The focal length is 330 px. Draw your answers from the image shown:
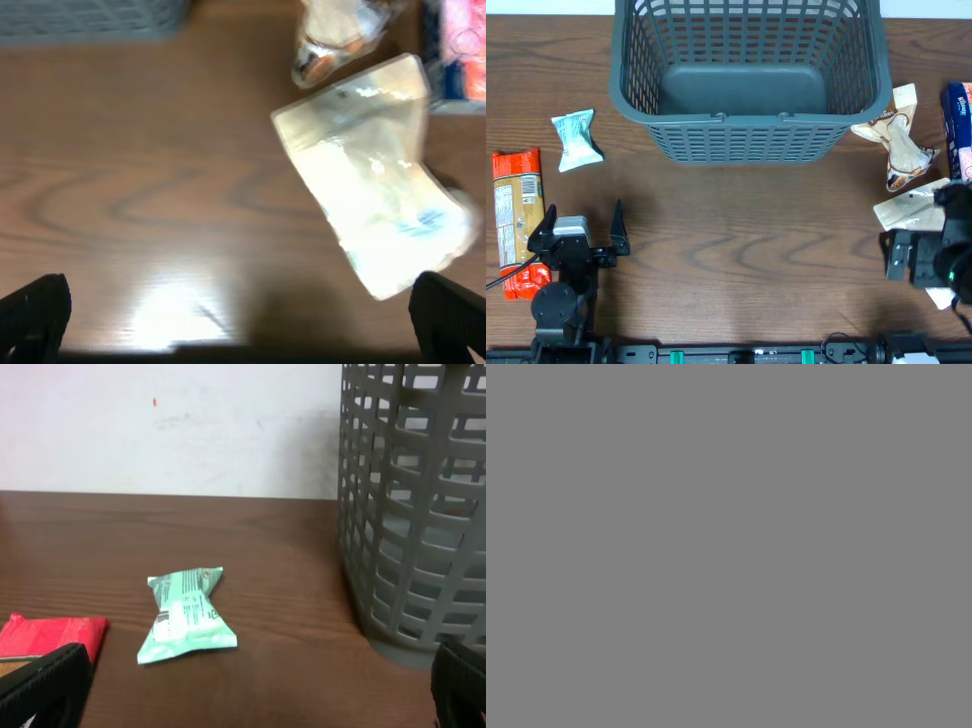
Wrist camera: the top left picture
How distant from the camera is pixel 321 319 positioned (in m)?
0.358

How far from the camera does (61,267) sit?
36.8 cm

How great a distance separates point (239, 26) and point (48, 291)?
37.0 centimetres

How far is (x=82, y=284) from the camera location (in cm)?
36.6

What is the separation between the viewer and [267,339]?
1.173ft

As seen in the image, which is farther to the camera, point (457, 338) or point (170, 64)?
point (170, 64)

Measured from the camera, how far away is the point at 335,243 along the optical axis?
36.3 centimetres

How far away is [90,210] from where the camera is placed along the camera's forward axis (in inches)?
14.64

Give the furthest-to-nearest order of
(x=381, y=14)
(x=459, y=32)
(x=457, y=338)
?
1. (x=381, y=14)
2. (x=459, y=32)
3. (x=457, y=338)

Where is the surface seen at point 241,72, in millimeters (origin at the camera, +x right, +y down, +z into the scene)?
(-2, -128, 380)

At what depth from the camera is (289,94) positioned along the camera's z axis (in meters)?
0.377

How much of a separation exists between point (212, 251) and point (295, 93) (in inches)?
7.98

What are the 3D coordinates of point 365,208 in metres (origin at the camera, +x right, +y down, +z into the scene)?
(0.128, 0.028, 0.343)

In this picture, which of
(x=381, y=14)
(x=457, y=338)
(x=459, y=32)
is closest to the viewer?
(x=457, y=338)

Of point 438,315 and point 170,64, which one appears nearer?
point 438,315

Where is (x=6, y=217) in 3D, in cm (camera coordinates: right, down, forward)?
(-27.3, 4.2, 37.3)

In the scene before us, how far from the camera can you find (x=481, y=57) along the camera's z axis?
0.320m

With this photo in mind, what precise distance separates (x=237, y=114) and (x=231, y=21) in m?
0.113

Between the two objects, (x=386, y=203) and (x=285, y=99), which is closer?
(x=386, y=203)

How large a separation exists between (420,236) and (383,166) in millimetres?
78

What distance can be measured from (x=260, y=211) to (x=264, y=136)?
0.086 metres

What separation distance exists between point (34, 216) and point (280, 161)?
0.289 metres

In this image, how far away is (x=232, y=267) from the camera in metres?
0.364
